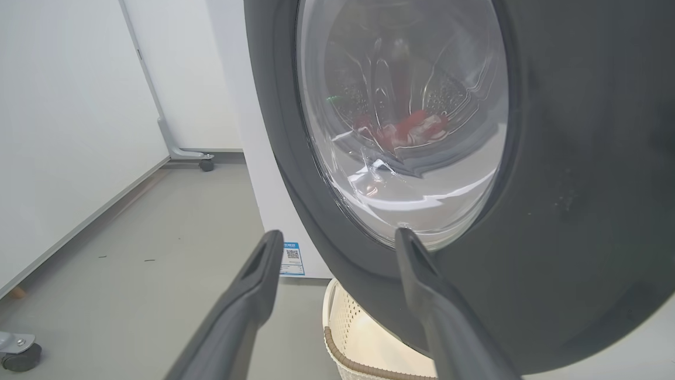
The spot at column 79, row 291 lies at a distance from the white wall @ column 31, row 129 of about 410 millimetres.
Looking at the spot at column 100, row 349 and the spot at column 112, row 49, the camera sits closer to the spot at column 100, row 349.
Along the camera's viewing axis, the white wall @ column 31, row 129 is 643 millimetres out.
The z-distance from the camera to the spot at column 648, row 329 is 516 millimetres.
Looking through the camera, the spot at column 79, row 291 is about 668 millimetres away.
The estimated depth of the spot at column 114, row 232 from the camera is 862 millimetres.
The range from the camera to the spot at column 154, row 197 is 1029 millimetres.
